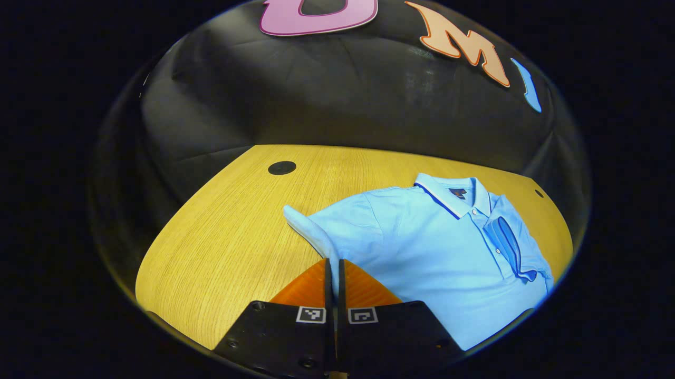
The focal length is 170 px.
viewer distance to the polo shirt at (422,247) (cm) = 16.3
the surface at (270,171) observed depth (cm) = 26.7
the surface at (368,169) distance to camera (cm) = 28.8
